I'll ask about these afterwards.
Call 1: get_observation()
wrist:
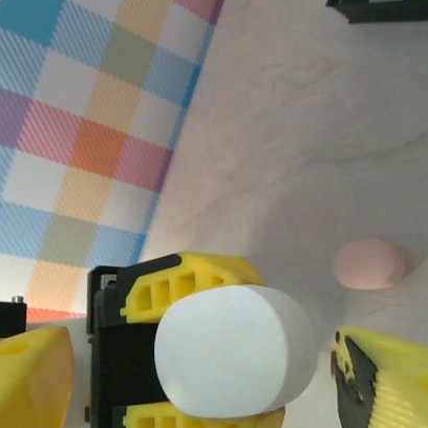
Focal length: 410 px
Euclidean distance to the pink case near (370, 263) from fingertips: 29 centimeters
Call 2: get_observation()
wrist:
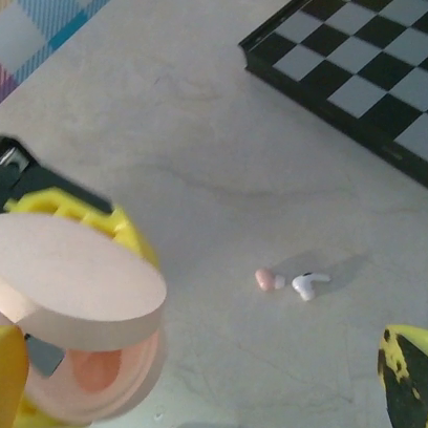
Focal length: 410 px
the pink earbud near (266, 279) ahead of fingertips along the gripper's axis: 23 centimeters
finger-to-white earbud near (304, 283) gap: 29 centimeters
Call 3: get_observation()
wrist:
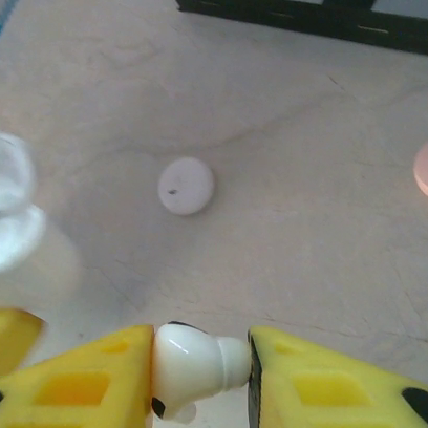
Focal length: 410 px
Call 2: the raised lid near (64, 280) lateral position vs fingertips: left by 3 centimeters
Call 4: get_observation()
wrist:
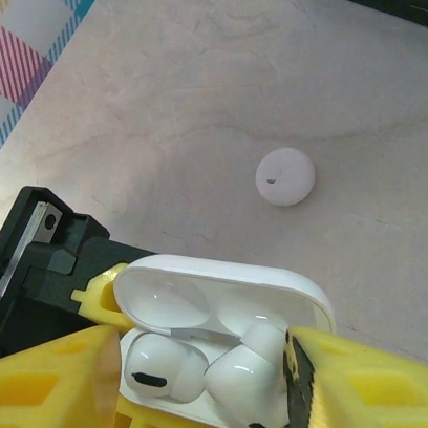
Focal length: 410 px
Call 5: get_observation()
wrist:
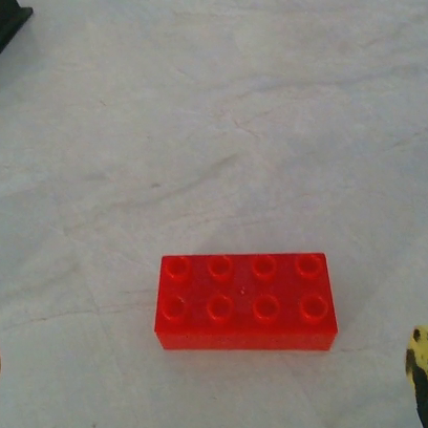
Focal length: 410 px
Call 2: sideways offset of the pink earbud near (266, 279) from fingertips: right by 6 centimeters
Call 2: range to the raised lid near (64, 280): 10 centimeters
